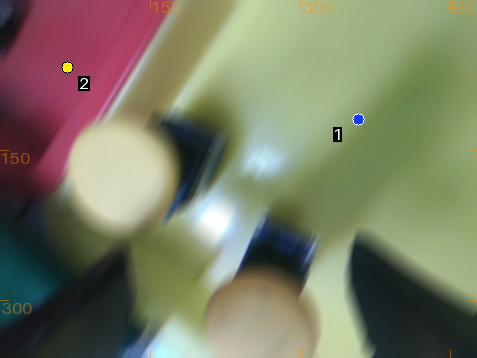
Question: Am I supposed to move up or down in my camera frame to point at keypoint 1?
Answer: Up.

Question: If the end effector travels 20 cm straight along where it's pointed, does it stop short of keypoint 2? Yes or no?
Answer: No.

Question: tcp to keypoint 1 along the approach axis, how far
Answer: 7.9 cm.

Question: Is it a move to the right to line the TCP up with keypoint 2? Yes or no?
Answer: No.

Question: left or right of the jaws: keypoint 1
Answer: Right.

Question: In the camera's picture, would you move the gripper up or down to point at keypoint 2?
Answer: Up.

